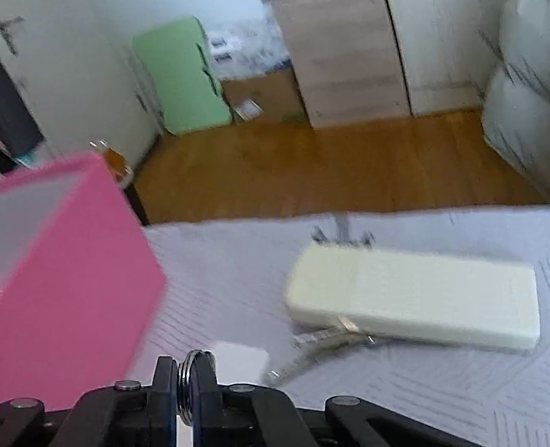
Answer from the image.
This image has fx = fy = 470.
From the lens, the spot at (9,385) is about 178 millimeters away.
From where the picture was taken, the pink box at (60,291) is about 222 millimeters away.
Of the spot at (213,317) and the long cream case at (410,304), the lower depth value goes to the long cream case at (410,304).
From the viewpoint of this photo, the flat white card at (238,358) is 256 millimeters away.
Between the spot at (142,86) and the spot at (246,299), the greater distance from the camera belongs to the spot at (142,86).
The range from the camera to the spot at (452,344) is 233 millimeters.
